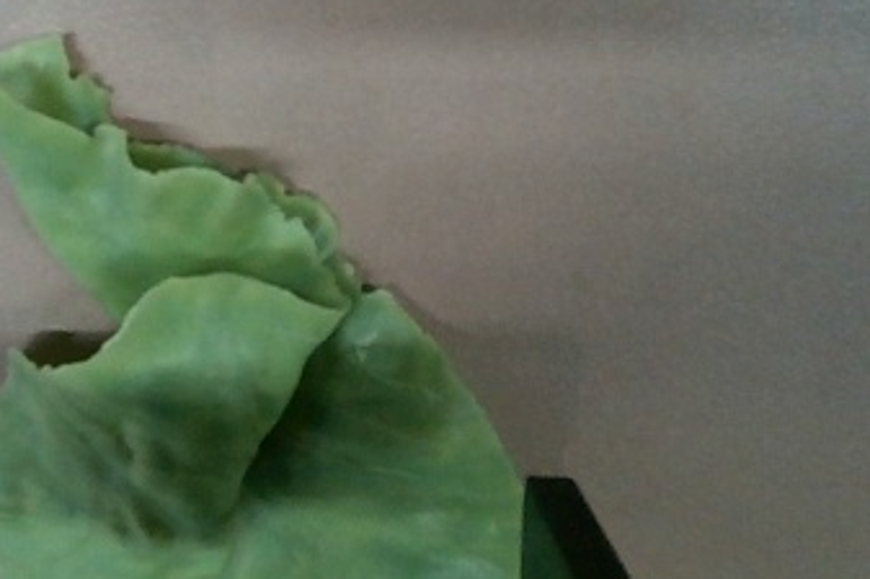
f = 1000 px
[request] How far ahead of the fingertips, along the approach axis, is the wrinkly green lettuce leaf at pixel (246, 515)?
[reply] 1.5cm
